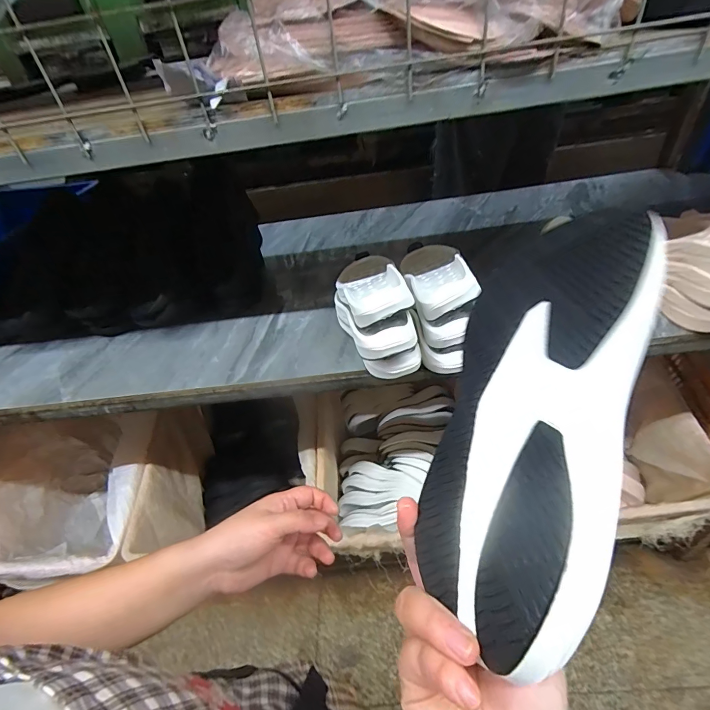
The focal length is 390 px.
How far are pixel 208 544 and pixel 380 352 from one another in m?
0.295

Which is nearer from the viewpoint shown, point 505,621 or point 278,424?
point 505,621

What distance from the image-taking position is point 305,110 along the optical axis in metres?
0.400

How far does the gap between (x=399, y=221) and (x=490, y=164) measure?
0.427 metres

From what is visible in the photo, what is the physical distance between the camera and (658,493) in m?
1.100

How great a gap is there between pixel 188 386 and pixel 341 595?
93.5 cm

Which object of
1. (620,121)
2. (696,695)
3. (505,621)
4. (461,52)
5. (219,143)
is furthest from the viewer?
(620,121)

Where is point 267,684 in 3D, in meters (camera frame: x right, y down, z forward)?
(-0.091, 0.344, 0.410)

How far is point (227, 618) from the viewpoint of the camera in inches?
49.17

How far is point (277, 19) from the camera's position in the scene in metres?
0.375

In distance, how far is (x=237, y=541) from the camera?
344mm

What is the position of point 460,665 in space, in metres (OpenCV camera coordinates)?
(0.047, 0.137, 0.174)

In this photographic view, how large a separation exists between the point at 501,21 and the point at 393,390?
1101mm

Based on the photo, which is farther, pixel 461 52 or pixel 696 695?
pixel 696 695

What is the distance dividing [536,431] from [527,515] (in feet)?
0.142

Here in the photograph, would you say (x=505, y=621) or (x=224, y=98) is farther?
(x=224, y=98)

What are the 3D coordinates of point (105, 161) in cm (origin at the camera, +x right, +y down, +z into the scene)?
(-27.2, -21.1, 42.9)

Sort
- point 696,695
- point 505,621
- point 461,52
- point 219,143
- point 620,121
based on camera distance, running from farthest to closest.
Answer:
point 620,121, point 696,695, point 219,143, point 461,52, point 505,621

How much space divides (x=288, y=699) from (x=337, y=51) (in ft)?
2.066

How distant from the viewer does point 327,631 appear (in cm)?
119.5

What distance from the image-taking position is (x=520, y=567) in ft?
0.551

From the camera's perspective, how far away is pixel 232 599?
4.168 ft

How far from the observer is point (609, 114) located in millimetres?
1668
